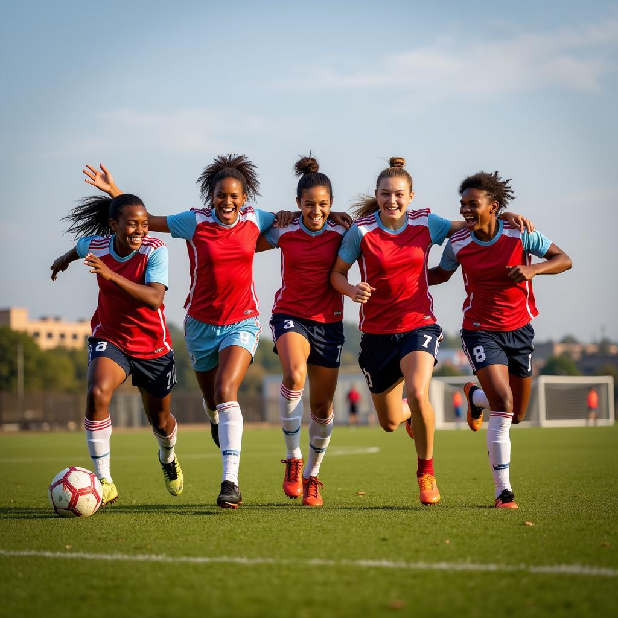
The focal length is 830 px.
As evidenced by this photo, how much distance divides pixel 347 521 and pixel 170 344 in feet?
8.56

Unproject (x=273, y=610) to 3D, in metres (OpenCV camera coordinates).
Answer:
(-0.14, 1.19, 3.29)

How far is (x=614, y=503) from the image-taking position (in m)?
6.86

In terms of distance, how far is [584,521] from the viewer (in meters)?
5.64

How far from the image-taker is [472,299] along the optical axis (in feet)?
23.3

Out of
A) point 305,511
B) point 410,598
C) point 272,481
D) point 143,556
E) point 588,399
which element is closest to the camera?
point 410,598

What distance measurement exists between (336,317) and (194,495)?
2470 mm

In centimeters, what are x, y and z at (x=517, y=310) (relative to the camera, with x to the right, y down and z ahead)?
(177, 1, 706)

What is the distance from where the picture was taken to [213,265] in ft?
23.3

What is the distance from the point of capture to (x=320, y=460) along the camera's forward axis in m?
7.38

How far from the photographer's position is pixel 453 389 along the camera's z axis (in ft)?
142

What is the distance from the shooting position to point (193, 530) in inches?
214

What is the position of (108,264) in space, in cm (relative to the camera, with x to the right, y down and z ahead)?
(-173, -38, 717)

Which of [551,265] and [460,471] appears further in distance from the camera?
[460,471]

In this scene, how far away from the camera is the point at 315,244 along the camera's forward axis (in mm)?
7250

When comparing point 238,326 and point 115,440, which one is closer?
point 238,326

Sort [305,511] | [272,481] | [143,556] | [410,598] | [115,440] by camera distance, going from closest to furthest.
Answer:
1. [410,598]
2. [143,556]
3. [305,511]
4. [272,481]
5. [115,440]

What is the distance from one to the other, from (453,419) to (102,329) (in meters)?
37.2

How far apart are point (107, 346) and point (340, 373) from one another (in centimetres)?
5209

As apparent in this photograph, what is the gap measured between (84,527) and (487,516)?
2.84 metres

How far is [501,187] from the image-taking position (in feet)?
23.5

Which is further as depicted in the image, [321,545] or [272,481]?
[272,481]

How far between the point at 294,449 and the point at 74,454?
38.9ft
